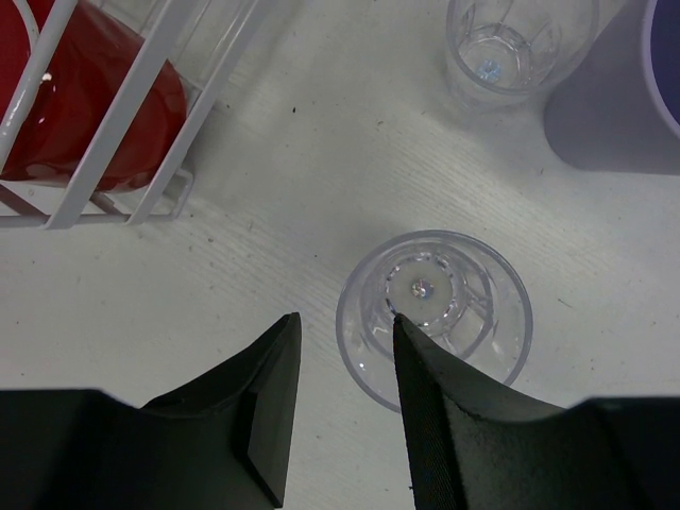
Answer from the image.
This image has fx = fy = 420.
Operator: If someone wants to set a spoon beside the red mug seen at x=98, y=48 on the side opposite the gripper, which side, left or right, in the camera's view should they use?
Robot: left
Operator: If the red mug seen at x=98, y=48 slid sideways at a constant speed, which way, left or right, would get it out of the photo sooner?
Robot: left
